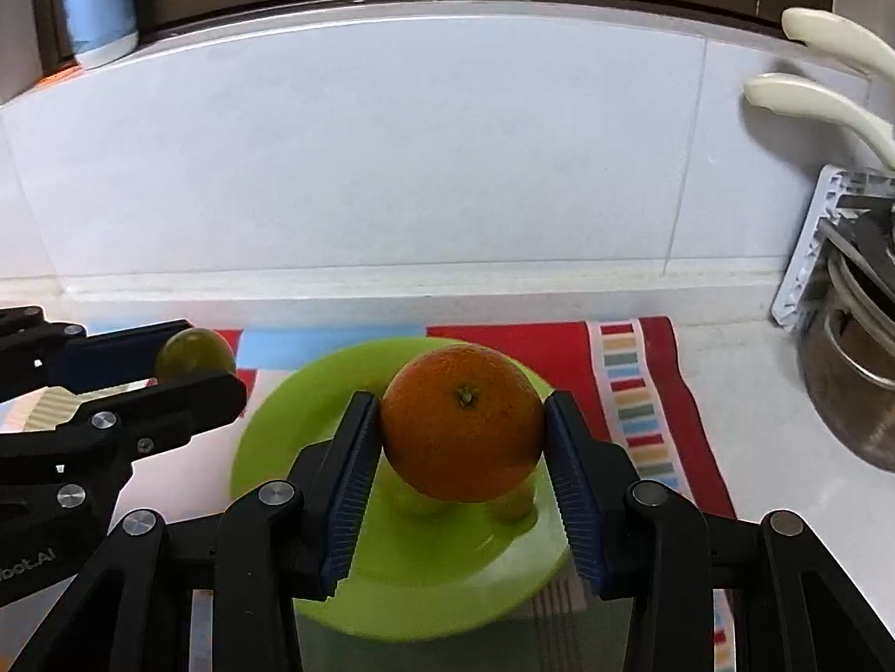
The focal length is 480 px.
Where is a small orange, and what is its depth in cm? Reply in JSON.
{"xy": [461, 413], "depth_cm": 10.5}
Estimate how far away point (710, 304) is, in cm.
38.6
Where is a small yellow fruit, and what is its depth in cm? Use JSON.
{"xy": [189, 350], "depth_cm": 13.4}
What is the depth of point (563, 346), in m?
0.36
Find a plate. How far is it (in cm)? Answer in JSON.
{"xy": [439, 575], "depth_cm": 21.9}
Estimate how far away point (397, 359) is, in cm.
34.8
